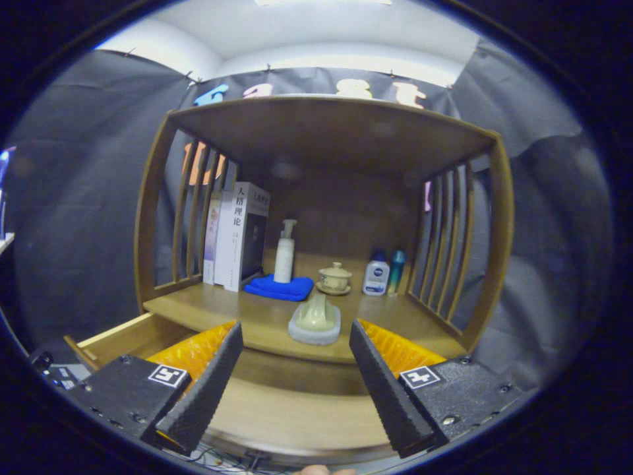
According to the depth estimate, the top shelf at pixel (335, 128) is 32 cm from the camera.
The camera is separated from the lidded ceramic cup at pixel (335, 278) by 50 cm.
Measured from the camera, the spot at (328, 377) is 31 cm away.
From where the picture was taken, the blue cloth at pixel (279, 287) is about 45 cm away.
